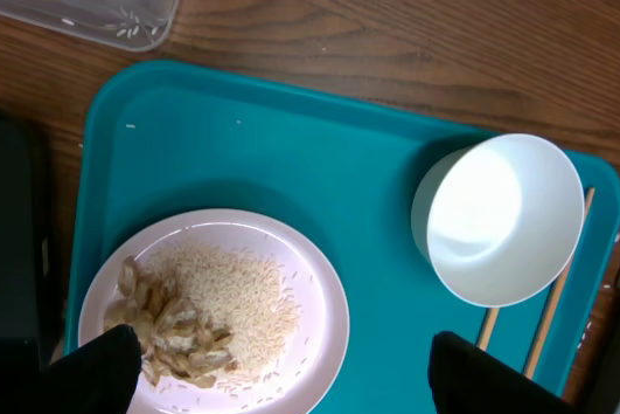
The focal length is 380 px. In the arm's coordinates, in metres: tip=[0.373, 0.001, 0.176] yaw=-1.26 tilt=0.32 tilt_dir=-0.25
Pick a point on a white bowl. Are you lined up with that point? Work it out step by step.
White bowl: pixel (499, 197)
Going straight down, the gripper lands at: (241, 217)
Gap right in the image ≈ 0.201 m
Gap up in the image ≈ 0.010 m
Image right, in the arm's axes = (cos(yaw), sin(yaw)) = (cos(-1.26), sin(-1.26)) = (0.306, -0.952)
Image up, in the arm's axes = (-sin(yaw), cos(yaw)) = (0.952, 0.306)
Move = gap right * image right + gap up * image up = 0.201 * (0.306, -0.952) + 0.010 * (0.952, 0.306) = (0.071, -0.188) m
Goal = tip + move = (0.373, 0.001) + (0.071, -0.188) = (0.444, -0.187) m
Length of the move = sqrt(0.071^2 + (-0.188)^2) = 0.201 m
Lined up (within 0.02 m)? 0.201 >= 0.02, so no
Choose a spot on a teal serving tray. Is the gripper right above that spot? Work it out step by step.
Teal serving tray: pixel (208, 138)
Going straight down, the gripper lands at: (241, 217)
Gap right in the image ≈ -0.020 m
Gap up in the image ≈ 0.051 m
Image right, in the arm's axes = (cos(yaw), sin(yaw)) = (cos(-1.26), sin(-1.26)) = (0.306, -0.952)
Image up, in the arm's axes = (-sin(yaw), cos(yaw)) = (0.952, 0.306)
Move = gap right * image right + gap up * image up = -0.020 * (0.306, -0.952) + 0.051 * (0.952, 0.306) = (0.042, 0.035) m
Goal = tip + move = (0.373, 0.001) + (0.042, 0.035) = (0.415, 0.036) m
Length of the move = sqrt(0.042^2 + 0.035^2) = 0.055 m
Lined up (within 0.02 m)? 0.055 >= 0.02, so no
